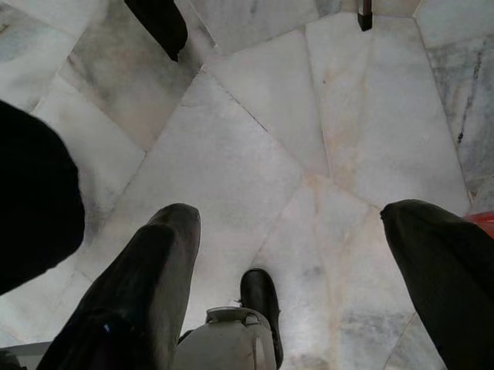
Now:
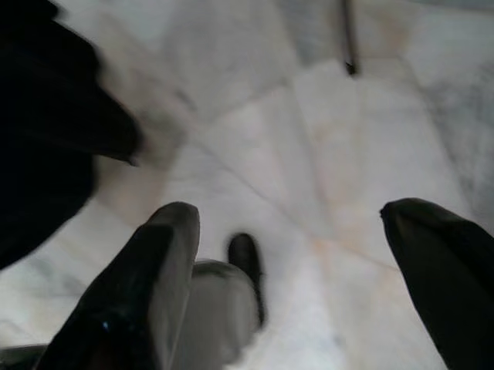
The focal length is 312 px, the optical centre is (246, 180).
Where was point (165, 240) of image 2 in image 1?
on the gripper
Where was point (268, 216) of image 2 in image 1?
[269, 143]
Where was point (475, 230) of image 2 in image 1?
on the gripper
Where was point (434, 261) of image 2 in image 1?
on the gripper
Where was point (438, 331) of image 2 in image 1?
on the gripper
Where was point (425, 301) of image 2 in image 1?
on the gripper
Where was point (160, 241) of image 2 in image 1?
on the gripper
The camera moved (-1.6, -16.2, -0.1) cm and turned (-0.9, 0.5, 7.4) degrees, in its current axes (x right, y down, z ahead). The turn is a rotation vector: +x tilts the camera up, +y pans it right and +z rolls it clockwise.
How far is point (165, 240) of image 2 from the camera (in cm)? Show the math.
Match in image 1: it moves with the camera, so can't triangulate
Depth by eye ≈ 6.9 cm
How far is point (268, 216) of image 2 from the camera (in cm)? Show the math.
Match in image 1: (269, 143)
Lens distortion: small
Without the rotation = (269, 143) rotated by (0.9, -0.5, -7.4) degrees = (261, 136)
Shift in y = 136 - 216 = -80 px
Pixels from centre = 136 - 180 = -44 px
Depth = (focal length × move down - pixels from centre × move ahead) / shift = (312 × (-16.2) - (-44) × (-0.1)) / (-80) = (-5054.4 - 4.4) / (-80) = -5058.8 / (-80) = 63.2 cm
